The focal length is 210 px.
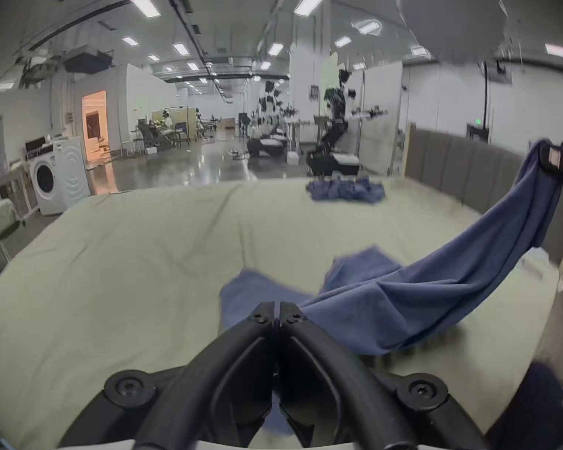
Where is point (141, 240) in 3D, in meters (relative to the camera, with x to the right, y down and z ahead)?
(-0.381, 0.047, 0.492)

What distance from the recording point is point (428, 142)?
3.225 feet

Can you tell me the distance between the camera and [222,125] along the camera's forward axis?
256.09 inches

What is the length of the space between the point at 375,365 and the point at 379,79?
357.5 cm

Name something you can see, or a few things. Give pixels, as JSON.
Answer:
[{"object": "white washing machine", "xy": [56, 179]}, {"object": "dark blue short-sleeved shirt", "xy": [422, 294]}]

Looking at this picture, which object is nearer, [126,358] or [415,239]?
[126,358]

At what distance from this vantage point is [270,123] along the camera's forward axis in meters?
3.996

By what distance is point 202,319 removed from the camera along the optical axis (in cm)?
30.1

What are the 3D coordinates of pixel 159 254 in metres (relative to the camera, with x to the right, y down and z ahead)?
(-0.291, 0.074, 0.444)

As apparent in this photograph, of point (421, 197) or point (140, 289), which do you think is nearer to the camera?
point (140, 289)

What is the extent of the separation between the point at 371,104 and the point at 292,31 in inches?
195.25

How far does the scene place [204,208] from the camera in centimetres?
69.3

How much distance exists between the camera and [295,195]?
2.748ft

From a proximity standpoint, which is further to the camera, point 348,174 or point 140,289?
point 348,174

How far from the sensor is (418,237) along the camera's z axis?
1.793 feet

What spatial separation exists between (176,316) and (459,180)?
1275 mm

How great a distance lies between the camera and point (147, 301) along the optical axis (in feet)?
1.041

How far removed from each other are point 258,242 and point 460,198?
105.8 centimetres
